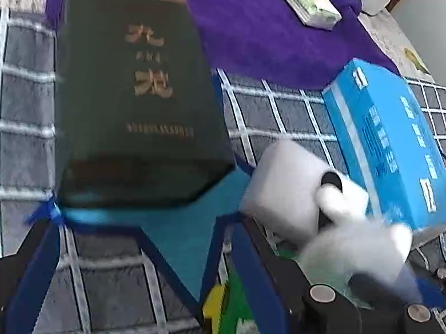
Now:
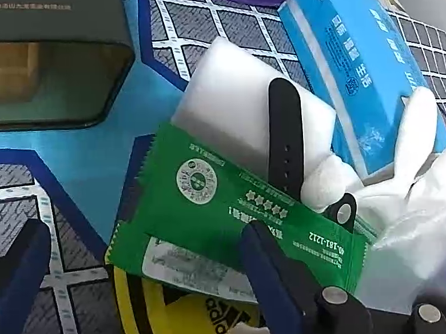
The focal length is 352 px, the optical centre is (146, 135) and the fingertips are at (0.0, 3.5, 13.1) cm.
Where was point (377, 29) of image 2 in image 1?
[405, 116]
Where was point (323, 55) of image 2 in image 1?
[359, 139]
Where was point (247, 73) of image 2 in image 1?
[303, 169]
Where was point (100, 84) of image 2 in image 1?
[199, 178]
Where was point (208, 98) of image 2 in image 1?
[272, 191]
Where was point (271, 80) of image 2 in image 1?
[322, 175]
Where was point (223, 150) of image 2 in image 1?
[282, 229]
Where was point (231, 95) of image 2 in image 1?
[290, 187]
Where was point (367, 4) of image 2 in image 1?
[398, 90]
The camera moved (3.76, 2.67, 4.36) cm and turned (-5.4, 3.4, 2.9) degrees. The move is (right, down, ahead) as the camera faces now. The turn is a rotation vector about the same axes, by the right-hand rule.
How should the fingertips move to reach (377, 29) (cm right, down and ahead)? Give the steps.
Same point in image 1: (405, 116)
Lens distortion: too large to triangulate
Estimated depth ~ 20.1 cm
Right of the camera ~ 16.4 cm
Down from the camera ~ -7.5 cm
From the fingertips = (right, down, depth) - fingertips = (16.4, -7.5, 20.1) - (0.0, 3.5, 13.1) = (16.4, -11.0, 7.0) cm
Between the fingers? no
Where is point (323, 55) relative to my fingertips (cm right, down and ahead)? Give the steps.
Same point in image 1: (359, 139)
Lens distortion: too large to triangulate
Estimated depth ~ 21.7 cm
Right of the camera ~ 12.4 cm
Down from the camera ~ -5.6 cm
From the fingertips = (right, down, depth) - fingertips = (12.4, -5.6, 21.7) - (0.0, 3.5, 13.1) = (12.4, -9.1, 8.6) cm
Between the fingers? no
